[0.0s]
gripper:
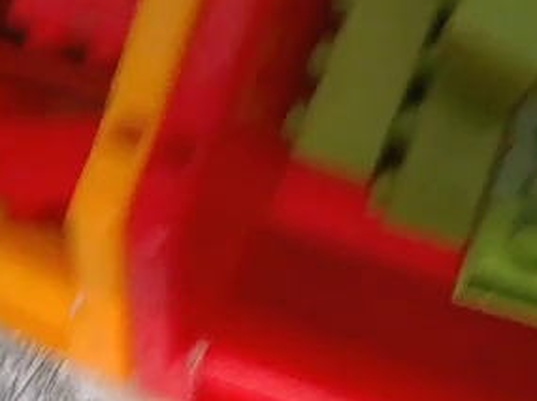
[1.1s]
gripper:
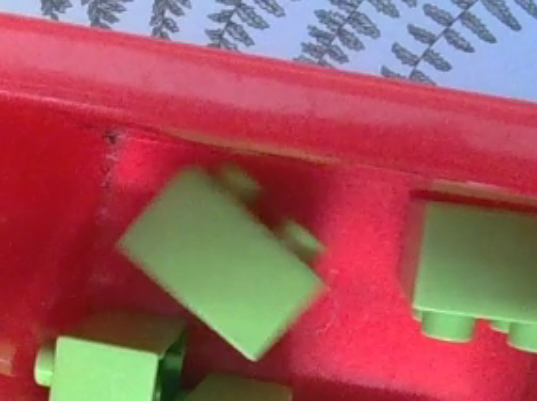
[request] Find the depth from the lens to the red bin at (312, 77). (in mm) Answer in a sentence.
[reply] The picture puts the red bin at (312, 77) at a depth of 83 millimetres.
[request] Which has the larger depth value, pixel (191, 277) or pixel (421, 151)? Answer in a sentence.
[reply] Between pixel (191, 277) and pixel (421, 151), the object deeper in the scene is pixel (191, 277).
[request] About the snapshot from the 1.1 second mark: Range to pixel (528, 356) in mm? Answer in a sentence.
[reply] The camera's distance to pixel (528, 356) comes out to 155 millimetres.
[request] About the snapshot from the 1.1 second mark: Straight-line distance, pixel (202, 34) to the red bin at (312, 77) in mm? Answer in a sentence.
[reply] Going straight from pixel (202, 34) to the red bin at (312, 77) covers 85 millimetres.
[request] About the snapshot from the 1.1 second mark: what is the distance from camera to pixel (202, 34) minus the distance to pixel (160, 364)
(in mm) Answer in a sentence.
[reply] The distance from the camera to pixel (202, 34) minus the distance to pixel (160, 364) comes out to 29 millimetres.
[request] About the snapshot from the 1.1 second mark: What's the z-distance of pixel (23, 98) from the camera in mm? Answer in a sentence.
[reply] The distance from the camera to pixel (23, 98) is 85 millimetres.
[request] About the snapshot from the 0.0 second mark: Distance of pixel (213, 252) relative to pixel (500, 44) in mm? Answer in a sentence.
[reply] Measured point to point, pixel (500, 44) and pixel (213, 252) are 69 millimetres apart.
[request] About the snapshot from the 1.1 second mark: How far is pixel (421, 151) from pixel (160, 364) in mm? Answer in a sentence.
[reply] Pixel (421, 151) and pixel (160, 364) sit about 72 millimetres from each other.
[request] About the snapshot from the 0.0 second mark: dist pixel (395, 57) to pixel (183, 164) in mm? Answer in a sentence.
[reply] Taking depth into account, pixel (395, 57) and pixel (183, 164) are 65 millimetres apart.
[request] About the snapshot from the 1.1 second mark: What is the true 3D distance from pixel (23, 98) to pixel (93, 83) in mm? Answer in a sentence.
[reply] The distance of pixel (23, 98) from pixel (93, 83) is about 8 millimetres.
